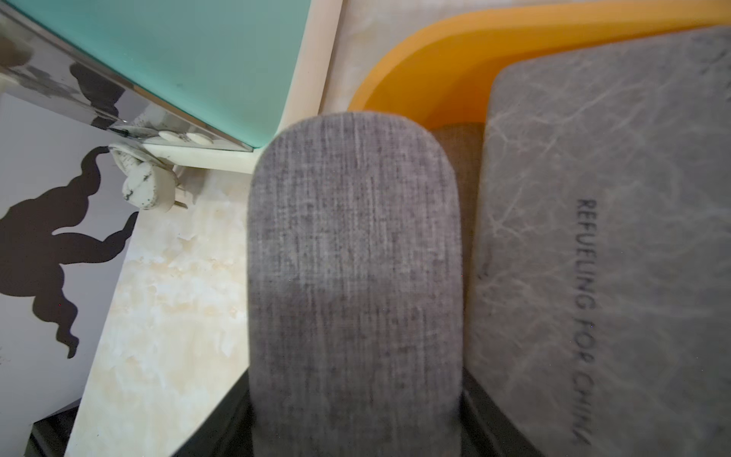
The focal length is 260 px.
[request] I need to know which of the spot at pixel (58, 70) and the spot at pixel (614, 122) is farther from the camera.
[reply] The spot at pixel (58, 70)
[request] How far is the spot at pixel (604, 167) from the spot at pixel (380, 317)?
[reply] Approx. 86mm
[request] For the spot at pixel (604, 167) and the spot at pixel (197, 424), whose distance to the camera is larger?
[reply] The spot at pixel (197, 424)
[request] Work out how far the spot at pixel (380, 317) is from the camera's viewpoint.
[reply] Approx. 72mm
